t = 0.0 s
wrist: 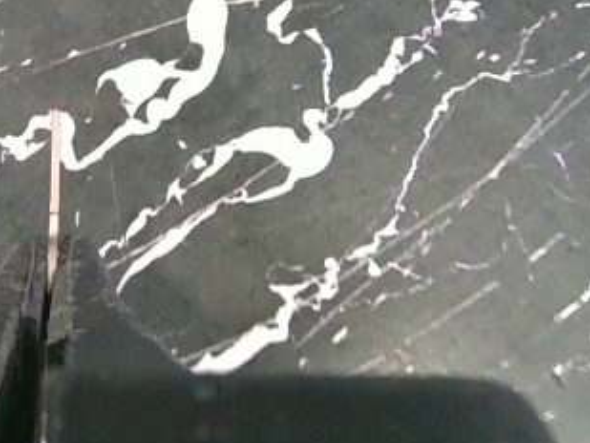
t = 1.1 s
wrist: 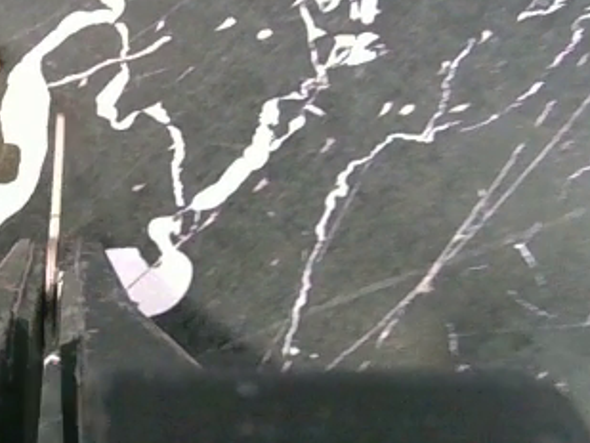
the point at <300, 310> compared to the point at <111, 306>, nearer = the point at <111, 306>
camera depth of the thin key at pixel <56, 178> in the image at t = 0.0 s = 23 cm
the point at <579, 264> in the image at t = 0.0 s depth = 23 cm
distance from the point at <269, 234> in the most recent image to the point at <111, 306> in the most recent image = 6 cm
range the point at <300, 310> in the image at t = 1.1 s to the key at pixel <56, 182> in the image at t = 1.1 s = 6 cm
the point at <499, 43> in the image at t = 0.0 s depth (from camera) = 24 cm
